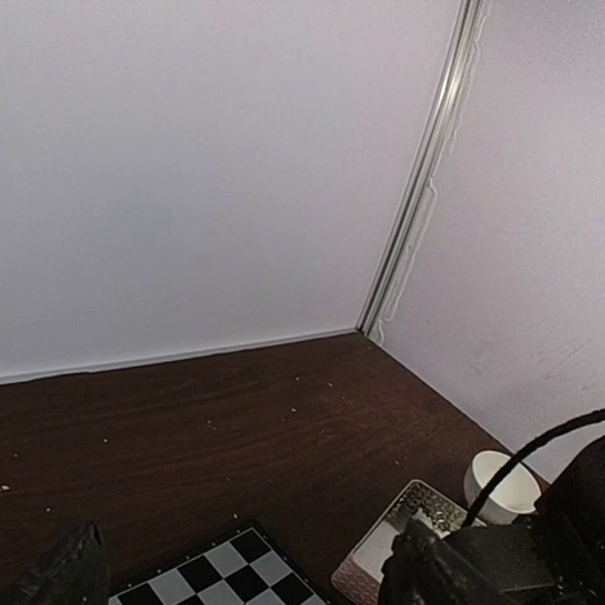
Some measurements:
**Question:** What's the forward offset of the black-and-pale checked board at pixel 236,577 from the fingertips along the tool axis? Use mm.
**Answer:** The black-and-pale checked board at pixel 236,577 is 166 mm ahead.

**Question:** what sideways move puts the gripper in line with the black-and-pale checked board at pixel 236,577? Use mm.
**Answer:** 12 mm left, more or less.

